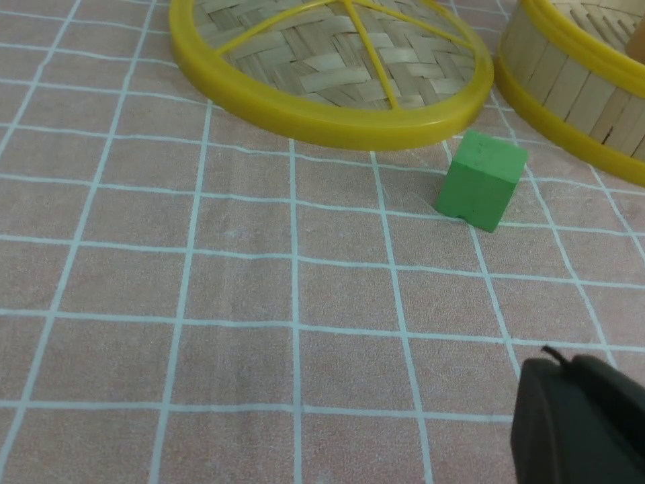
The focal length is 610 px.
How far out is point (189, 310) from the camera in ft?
0.831

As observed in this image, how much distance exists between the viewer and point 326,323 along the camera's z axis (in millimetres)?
261

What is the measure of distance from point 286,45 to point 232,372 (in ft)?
0.720

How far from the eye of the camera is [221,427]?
21.9 cm

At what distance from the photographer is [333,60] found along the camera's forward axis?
371mm

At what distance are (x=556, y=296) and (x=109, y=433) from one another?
21.1 centimetres

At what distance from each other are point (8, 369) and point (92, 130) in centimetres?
14.8

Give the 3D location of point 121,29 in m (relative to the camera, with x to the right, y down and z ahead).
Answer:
(-0.132, -0.140, 0.404)

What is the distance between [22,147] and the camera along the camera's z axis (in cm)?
30.6

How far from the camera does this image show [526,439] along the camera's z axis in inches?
4.29

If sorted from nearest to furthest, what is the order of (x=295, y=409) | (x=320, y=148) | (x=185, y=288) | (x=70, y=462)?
(x=70, y=462) → (x=295, y=409) → (x=185, y=288) → (x=320, y=148)

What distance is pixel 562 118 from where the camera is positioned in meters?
0.391

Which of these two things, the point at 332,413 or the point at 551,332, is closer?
the point at 332,413

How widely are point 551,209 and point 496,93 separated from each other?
0.122m

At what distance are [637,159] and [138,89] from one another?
0.999ft

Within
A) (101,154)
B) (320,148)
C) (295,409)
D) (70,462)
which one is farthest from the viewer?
(320,148)

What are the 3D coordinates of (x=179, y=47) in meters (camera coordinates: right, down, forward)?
(-0.087, -0.119, 0.373)

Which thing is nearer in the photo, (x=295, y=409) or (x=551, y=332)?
(x=295, y=409)

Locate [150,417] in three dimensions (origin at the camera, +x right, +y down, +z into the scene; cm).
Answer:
(-6.2, 6.3, 21.7)

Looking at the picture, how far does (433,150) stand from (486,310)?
0.407 feet

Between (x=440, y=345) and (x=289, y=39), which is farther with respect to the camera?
(x=289, y=39)

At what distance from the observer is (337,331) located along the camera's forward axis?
0.849 ft

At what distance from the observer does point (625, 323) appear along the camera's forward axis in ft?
0.962
